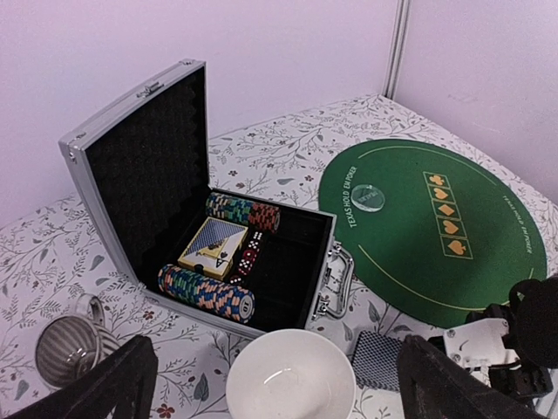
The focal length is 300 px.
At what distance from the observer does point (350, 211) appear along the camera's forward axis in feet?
1.580

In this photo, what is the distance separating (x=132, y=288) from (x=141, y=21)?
1.410ft

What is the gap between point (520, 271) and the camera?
0.384m

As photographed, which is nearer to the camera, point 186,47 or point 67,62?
point 67,62

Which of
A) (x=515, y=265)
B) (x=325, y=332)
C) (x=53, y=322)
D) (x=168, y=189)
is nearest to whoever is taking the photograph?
(x=53, y=322)

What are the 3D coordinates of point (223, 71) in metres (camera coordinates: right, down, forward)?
(-0.108, -0.274, 0.560)

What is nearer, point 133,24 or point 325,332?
point 325,332

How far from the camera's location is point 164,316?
0.339m

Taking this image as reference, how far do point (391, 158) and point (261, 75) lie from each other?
1.104 ft

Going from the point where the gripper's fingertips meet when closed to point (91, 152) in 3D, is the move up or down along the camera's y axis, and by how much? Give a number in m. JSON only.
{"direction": "up", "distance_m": 0.093}

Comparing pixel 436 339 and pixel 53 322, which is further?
pixel 53 322

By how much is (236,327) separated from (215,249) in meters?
0.118

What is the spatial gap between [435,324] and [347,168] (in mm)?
339

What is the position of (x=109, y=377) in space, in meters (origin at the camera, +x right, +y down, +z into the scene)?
(-0.046, 0.047, 0.063)

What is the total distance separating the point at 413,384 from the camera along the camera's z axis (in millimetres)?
80

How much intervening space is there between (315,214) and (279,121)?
13.81 inches

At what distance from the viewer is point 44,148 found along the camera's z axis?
16.52 inches

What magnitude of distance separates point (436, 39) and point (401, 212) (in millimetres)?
589

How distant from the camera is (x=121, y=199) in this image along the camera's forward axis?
26.3 centimetres

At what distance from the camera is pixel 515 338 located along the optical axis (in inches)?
7.19

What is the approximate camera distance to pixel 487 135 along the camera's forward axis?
2.220ft

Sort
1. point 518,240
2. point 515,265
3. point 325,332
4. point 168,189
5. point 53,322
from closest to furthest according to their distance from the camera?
point 53,322 < point 325,332 < point 168,189 < point 515,265 < point 518,240

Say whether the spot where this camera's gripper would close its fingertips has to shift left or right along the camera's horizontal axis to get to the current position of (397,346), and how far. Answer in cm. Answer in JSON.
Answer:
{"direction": "right", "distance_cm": 13.6}

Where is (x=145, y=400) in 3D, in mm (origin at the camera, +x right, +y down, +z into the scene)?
(-45, 66, 80)

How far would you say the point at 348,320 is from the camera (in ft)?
1.126

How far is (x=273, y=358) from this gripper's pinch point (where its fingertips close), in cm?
20.2

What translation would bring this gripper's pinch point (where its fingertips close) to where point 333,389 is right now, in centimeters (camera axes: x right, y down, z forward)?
(5.5, 12.6, 15.2)
